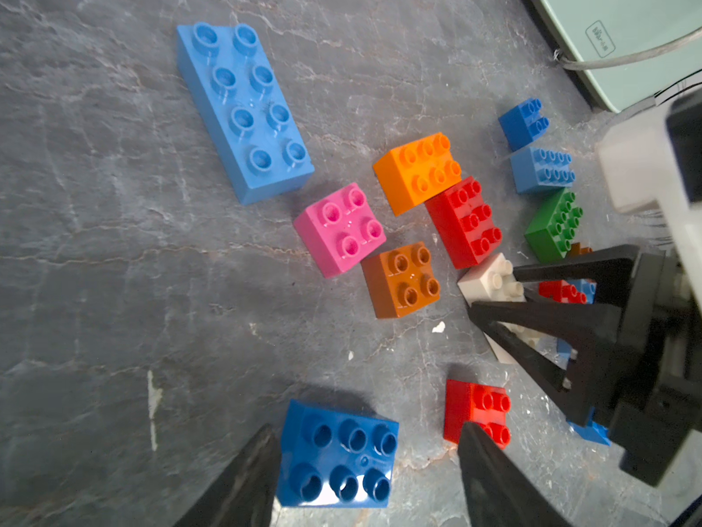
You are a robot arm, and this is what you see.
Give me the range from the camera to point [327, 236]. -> It's 13.3 centimetres away.
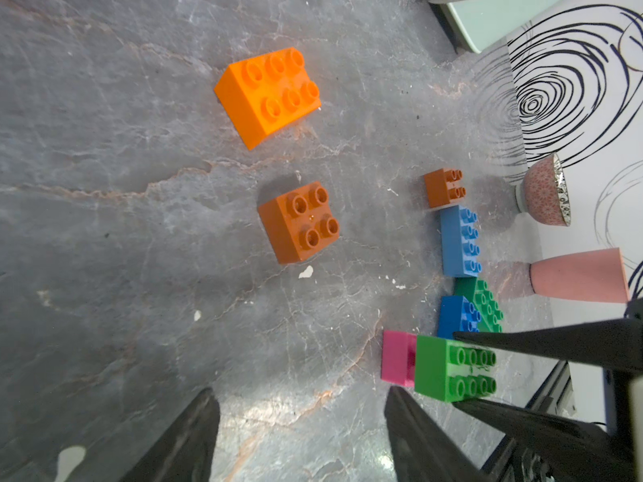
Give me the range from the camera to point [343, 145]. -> It's 19.5 centimetres away.
